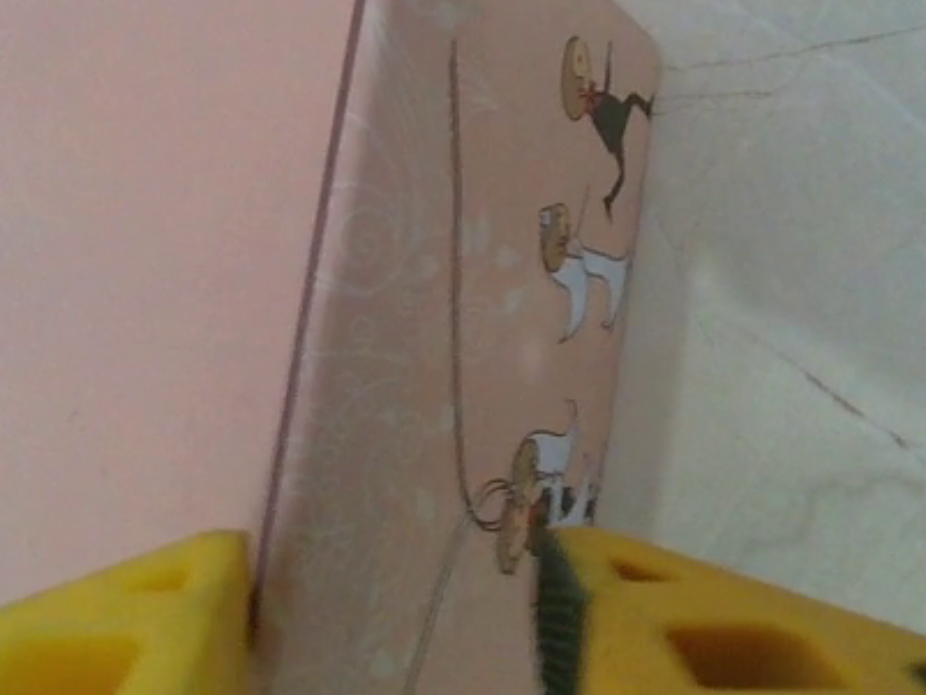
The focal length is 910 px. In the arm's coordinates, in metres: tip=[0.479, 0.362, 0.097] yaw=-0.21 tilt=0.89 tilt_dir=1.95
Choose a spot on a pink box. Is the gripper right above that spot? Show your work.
Pink box: pixel (100, 111)
Going straight down, the gripper lands at: (661, 530)
Error right in the image: about -0.041 m
Error up in the image: about 0.059 m
Image right, in the arm's axes = (cos(yaw), sin(yaw)) = (cos(-0.21), sin(-0.21)) = (0.978, -0.208)
Image up, in the arm's axes = (-sin(yaw), cos(yaw)) = (0.208, 0.978)
Move = error right * image right + error up * image up = -0.041 * (0.978, -0.208) + 0.059 * (0.208, 0.978) = (-0.028, 0.066) m
New position = tip + move = (0.479, 0.362) + (-0.028, 0.066) = (0.451, 0.428) m
Distance to move = sqrt((-0.028)^2 + 0.066^2) = 0.072 m
Lined up (within 0.02 m)? 0.072 >= 0.02, so no
